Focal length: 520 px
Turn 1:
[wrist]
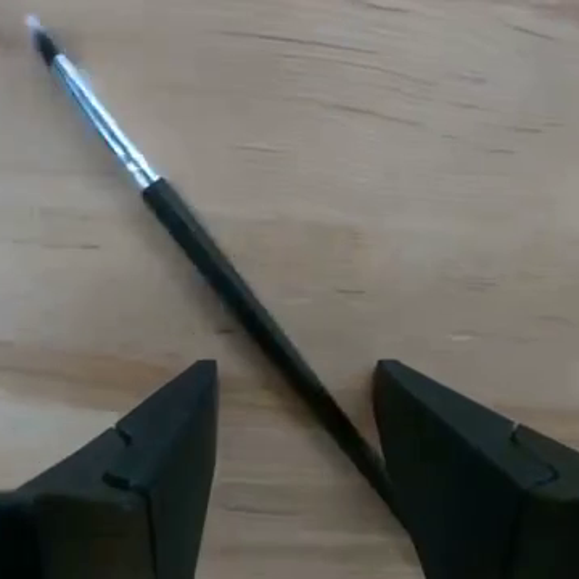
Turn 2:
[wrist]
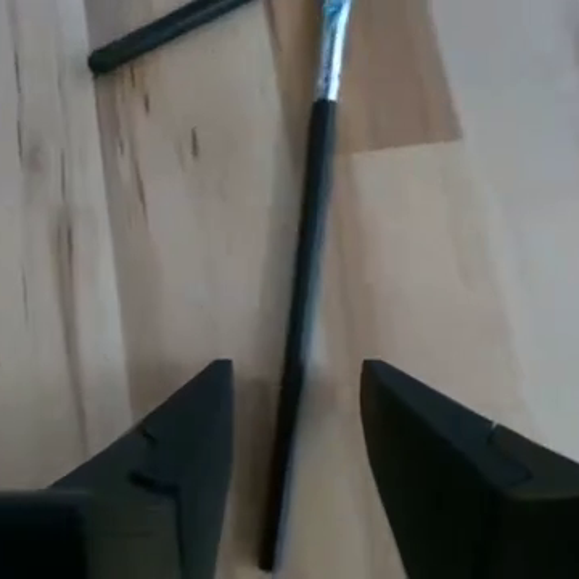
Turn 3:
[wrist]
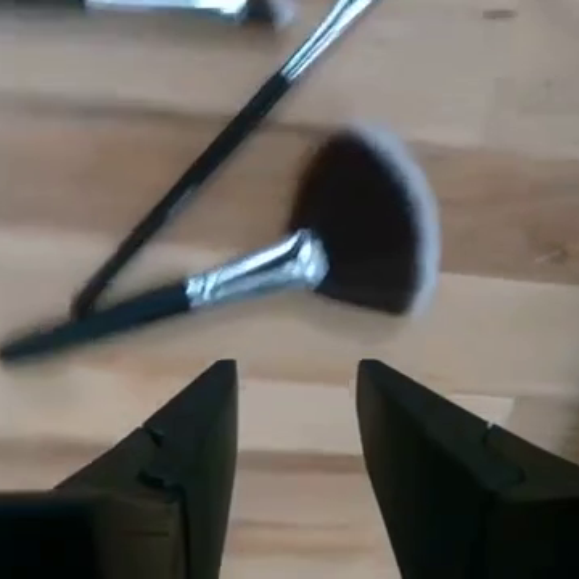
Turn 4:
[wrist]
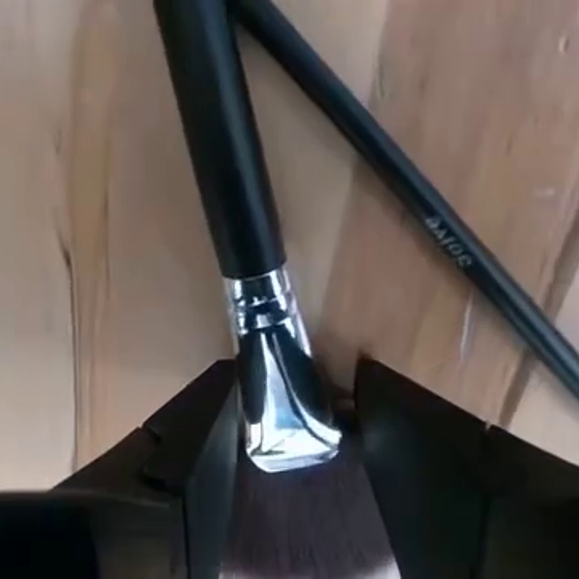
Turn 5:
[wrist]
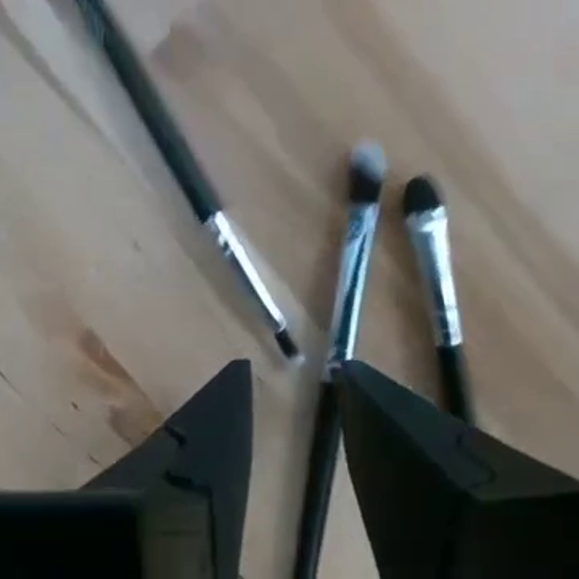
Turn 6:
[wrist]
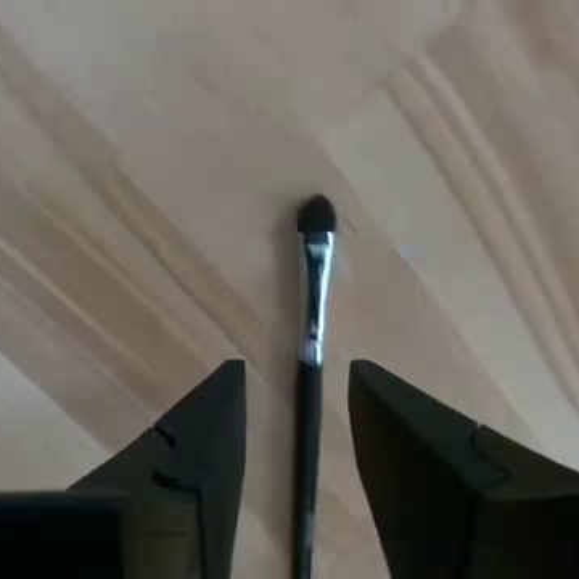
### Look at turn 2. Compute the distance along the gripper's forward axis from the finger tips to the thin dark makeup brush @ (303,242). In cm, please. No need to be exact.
I'd say 2 cm.

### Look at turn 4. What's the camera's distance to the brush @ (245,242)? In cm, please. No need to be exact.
It's 9 cm away.

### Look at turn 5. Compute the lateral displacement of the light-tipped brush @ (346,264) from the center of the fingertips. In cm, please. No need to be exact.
Roughly 1 cm to the right.

